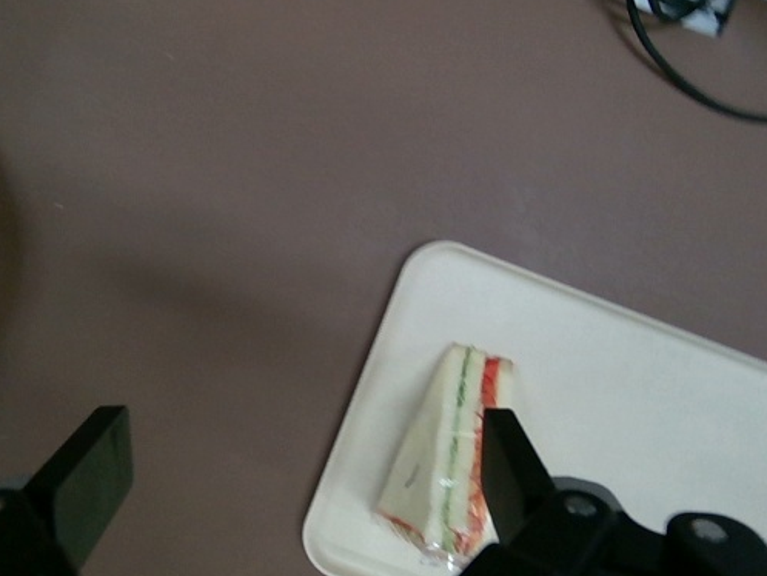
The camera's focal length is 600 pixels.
In the gripper's camera frame, the direction toward the tray seen at (659, 419) is down.
The approach-axis offset between the TCP and the tray seen at (659, 419) is 267 mm.
The planar move that aligns the end effector with the sandwich seen at (452, 456) is 75 mm right and 130 mm down.
Laterally, the tray seen at (659, 419) lies away from the gripper tips by 245 mm right.
For the fingertips to be even with the sandwich seen at (452, 456), the arm must advance 197 mm.
